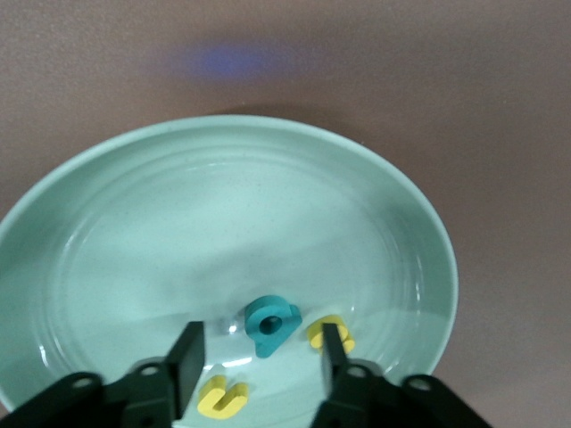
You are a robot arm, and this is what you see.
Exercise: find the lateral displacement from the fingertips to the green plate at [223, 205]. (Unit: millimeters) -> left by 16
